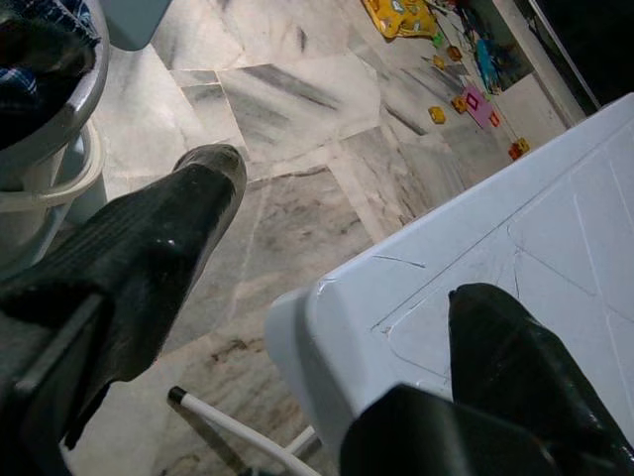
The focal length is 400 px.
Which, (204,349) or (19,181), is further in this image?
(204,349)

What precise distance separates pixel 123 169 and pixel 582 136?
0.819 meters

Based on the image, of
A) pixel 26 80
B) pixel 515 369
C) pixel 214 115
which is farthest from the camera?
pixel 214 115

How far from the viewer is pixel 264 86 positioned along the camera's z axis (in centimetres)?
114.1

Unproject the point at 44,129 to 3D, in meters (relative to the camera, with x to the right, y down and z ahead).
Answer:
(-0.192, -0.076, 0.283)

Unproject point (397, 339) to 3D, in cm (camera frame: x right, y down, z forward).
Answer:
(3.6, 4.5, 17.5)

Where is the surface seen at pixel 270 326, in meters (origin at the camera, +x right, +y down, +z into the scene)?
(-0.018, 0.038, 0.166)

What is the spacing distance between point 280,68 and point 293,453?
1.027 m

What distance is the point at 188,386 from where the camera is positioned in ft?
2.635

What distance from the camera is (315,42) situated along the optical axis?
1.316 metres

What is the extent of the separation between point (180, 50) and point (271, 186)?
1.377 ft

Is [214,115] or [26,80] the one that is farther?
[214,115]

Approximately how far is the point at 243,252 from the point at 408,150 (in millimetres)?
752

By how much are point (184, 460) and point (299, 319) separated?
0.754 meters

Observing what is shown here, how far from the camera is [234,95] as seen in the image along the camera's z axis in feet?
3.521

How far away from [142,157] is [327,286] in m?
0.842

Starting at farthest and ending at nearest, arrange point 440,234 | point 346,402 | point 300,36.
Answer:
point 300,36, point 440,234, point 346,402

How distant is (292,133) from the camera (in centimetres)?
114.6

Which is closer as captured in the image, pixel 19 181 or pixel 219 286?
pixel 19 181

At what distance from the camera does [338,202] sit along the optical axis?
3.803 feet

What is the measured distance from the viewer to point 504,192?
269 mm

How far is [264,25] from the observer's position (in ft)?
3.974

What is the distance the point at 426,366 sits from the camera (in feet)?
0.583
